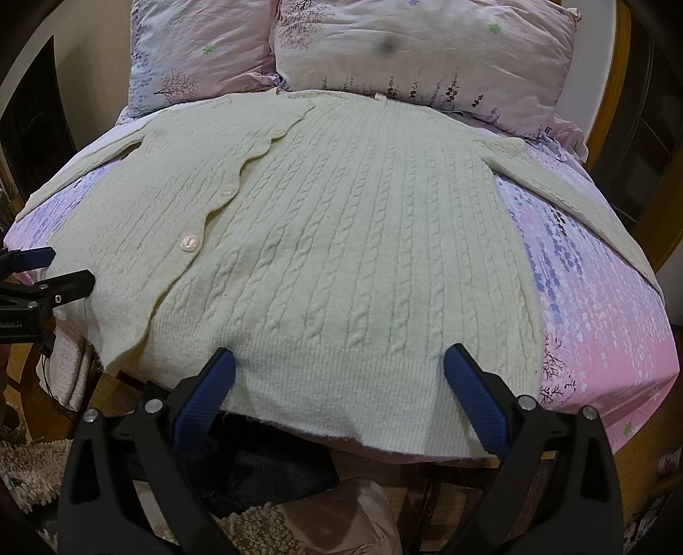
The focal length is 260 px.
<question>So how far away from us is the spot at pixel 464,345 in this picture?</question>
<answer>Approximately 11.6 centimeters.</answer>
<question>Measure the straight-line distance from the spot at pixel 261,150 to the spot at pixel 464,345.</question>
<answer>Best guess: 22.8 centimeters.</answer>
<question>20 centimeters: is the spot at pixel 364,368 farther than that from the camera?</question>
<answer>No.</answer>
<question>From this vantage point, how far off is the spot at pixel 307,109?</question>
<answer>Depth: 29.9 centimeters.</answer>
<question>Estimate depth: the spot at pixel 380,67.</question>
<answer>Estimated at 31.8 centimeters.</answer>
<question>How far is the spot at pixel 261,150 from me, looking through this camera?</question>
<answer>It's roughly 21.7 centimeters from the lens.</answer>
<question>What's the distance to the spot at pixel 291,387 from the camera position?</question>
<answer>The camera is 10.5 centimeters from the spot at pixel 291,387.</answer>
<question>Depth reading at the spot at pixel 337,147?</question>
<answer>That's 22.8 centimeters.</answer>
